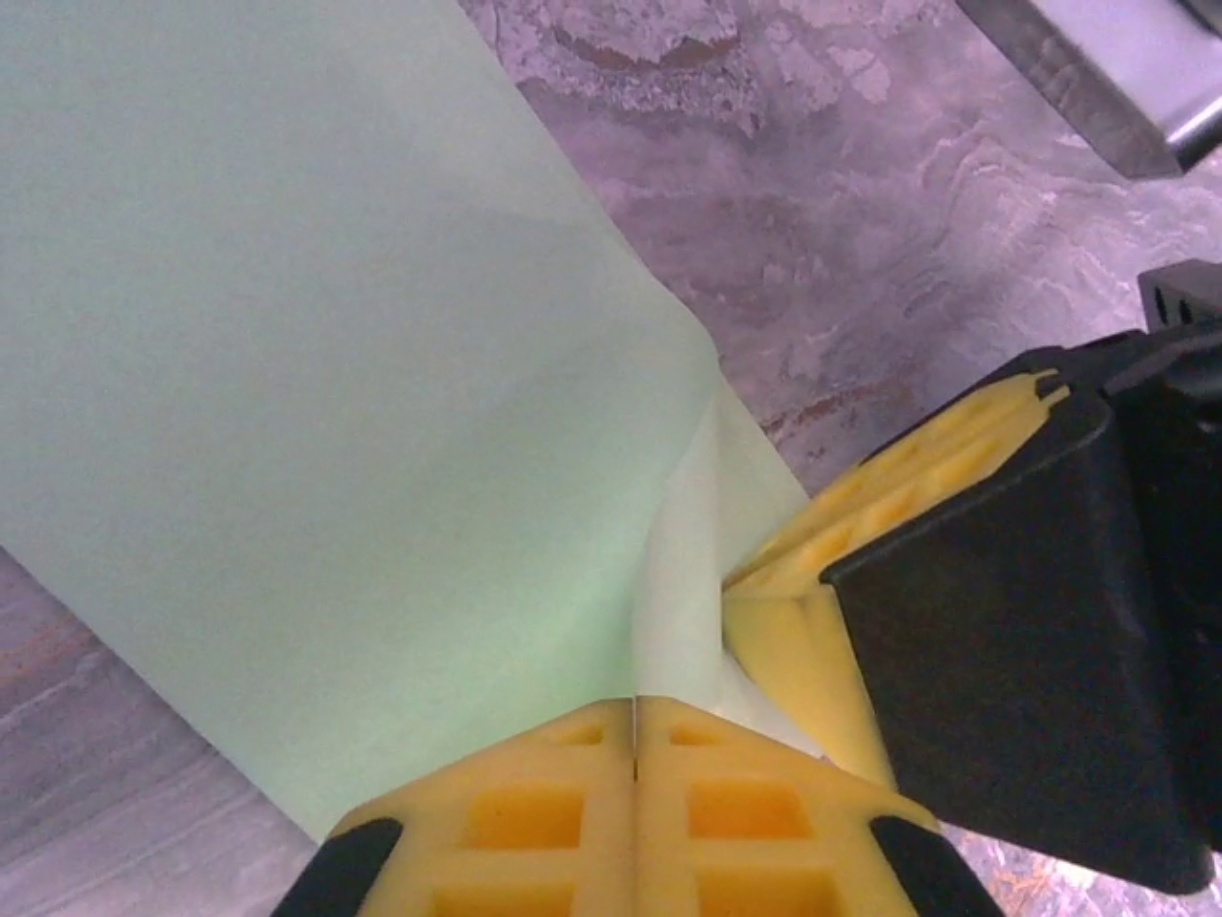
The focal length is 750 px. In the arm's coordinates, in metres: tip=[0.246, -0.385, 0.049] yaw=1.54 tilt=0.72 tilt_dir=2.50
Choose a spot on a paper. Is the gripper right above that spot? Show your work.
Paper: at (358, 409)
Going straight down, the gripper lands at: (548, 700)
Offset right in the picture ≈ -0.030 m
Offset up in the picture ≈ 0.044 m
Picture right, in the arm's axes = (cos(yaw), sin(yaw)) = (cos(1.54), sin(1.54)) = (0.031, 1.000)
Picture up, in the arm's axes = (-sin(yaw), cos(yaw)) = (-1.000, 0.031)
Move = offset right × picture right + offset up × picture up = -0.030 × (0.031, 1.000) + 0.044 × (-1.000, 0.031) = (-0.045, -0.029) m
New position = tip + move = (0.246, -0.385) + (-0.045, -0.029) = (0.201, -0.414) m
Length of the move = √((-0.045)² + (-0.029)²) = 0.054 m
Lined up (within 0.02 m)? 0.054 ≥ 0.02, so no
